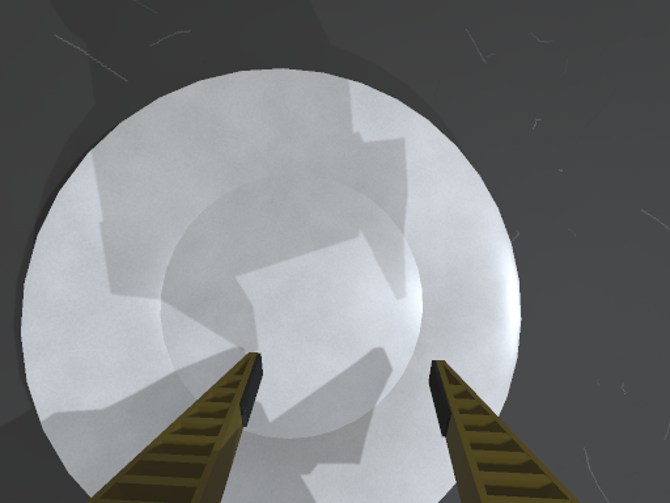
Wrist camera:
on the wrist cam picture how far up or down is the surface at (571, 167) from where the fingers aim
Answer: About 6.4cm up.
Estimate how far the surface at (496, 398) sits to the left or right of the gripper tips.
Answer: 7.0cm right.
Can you tell me how I should move the hand, sideways, vertically and forward or back, to get to the plate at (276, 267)?
Answer: Head 3.2cm left, 3.0cm up and 2.9cm forward.
What distance lies between the surface at (457, 135) and the tips of the gripper?
Answer: About 13.3cm.
